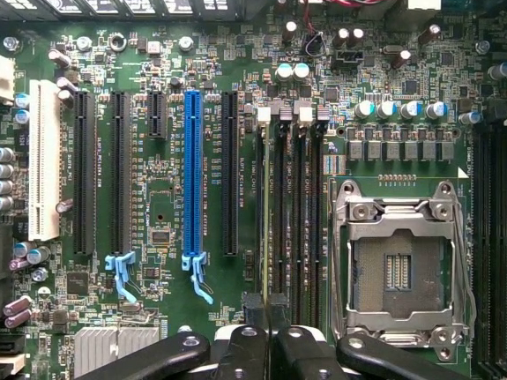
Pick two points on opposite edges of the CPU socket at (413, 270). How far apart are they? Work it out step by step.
Real span ≈ 7.5 cm
Edge pixels: (331, 269), (461, 271)
Apparent span = √((461 − 331)² + (271 − 269)²) = 130 px
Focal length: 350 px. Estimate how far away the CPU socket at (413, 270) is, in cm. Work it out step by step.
Distance from the camera = focal length × real span / apparent span = 350 × 7.5 / 130 = 20.2 cm
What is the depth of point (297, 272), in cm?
19.6
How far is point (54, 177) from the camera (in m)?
0.191
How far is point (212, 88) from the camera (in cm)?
19.9
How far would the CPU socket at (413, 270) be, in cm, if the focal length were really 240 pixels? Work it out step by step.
Distance from the camera = focal length × real span / apparent span = 240 × 7.5 / 130 = 13.8 cm
